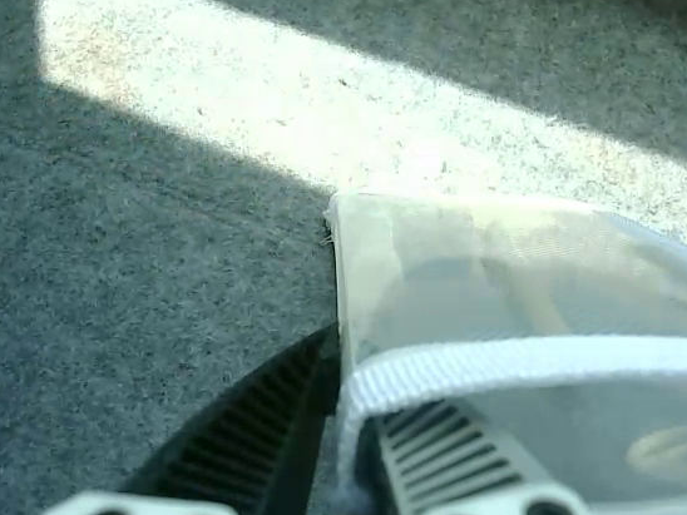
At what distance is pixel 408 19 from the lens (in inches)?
12.62

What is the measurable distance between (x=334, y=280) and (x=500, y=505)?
8.29 inches

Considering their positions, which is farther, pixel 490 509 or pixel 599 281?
pixel 599 281

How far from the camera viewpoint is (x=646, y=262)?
27.1cm

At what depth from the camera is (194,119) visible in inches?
11.96

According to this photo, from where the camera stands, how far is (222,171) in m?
0.297

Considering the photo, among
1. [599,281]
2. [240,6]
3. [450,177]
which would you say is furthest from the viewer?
[240,6]

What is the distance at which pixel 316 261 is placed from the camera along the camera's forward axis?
0.937ft

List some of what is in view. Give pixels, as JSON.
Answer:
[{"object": "pouch", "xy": [522, 306]}]

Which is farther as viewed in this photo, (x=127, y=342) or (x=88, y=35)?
(x=88, y=35)

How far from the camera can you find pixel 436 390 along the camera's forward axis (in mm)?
106

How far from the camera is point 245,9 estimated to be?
0.321 metres

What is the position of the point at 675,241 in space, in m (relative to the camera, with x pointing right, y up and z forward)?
(0.170, 0.008, 0.289)

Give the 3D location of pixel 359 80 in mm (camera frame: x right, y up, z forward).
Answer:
(9, 97, 311)

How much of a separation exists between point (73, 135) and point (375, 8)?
17.8cm

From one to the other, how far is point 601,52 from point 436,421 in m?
0.289

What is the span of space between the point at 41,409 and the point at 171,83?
176mm

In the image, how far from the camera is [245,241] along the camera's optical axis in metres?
0.288
